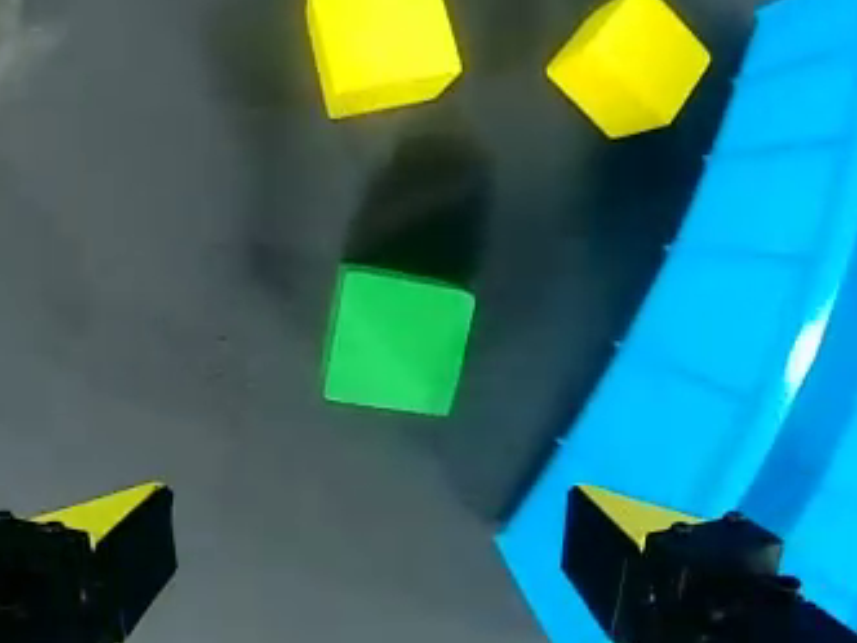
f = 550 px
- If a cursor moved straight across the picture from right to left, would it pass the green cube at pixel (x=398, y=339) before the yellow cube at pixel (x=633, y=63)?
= no
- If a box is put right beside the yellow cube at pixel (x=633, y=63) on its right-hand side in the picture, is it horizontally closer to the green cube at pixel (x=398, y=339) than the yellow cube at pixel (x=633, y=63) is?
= no
